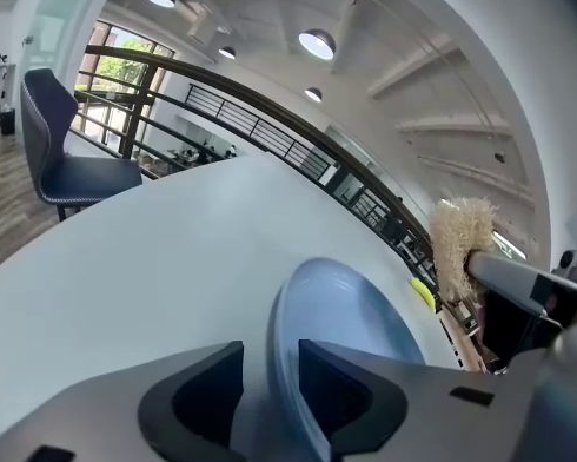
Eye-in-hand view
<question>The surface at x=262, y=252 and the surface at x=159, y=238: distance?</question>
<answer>approx. 4.8 inches</answer>
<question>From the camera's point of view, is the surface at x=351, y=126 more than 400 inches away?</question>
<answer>no</answer>
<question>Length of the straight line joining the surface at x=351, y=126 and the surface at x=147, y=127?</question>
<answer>approx. 277.5 inches</answer>
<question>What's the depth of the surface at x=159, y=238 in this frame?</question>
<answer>approx. 5.5 inches</answer>
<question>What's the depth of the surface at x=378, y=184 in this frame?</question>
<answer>approx. 39.6 inches</answer>
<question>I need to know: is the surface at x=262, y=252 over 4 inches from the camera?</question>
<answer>yes</answer>
